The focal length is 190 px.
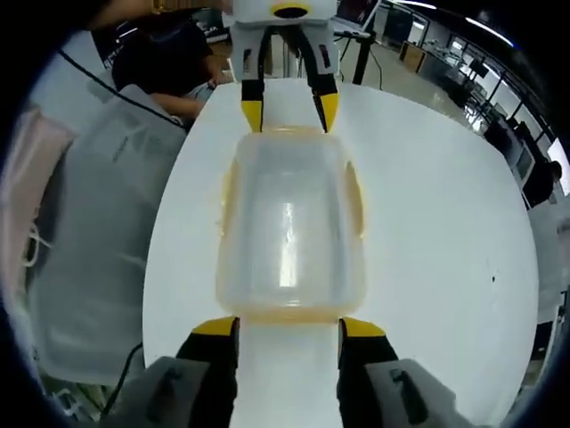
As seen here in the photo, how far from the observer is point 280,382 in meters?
0.154

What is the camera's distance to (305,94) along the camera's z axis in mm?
328

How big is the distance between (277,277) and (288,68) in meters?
1.892

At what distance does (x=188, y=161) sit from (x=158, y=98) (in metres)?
0.545

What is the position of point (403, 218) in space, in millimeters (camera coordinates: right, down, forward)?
(162, -13, 224)

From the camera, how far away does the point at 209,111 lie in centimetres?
31.2

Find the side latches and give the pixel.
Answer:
(354,192)

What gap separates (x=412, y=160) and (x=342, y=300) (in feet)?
0.893

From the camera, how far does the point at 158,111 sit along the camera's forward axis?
0.239m

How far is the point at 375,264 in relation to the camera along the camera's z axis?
0.203 meters

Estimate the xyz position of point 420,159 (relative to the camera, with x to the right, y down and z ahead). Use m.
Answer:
(0.254, -0.130, 0.269)

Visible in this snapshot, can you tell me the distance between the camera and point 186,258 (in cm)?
20.5

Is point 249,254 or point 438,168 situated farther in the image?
point 438,168

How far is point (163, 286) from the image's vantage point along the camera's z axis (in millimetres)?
191

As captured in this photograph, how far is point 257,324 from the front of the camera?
0.180 m

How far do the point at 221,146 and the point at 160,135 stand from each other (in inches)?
5.21

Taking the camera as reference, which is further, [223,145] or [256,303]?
[223,145]

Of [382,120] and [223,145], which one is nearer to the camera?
[223,145]
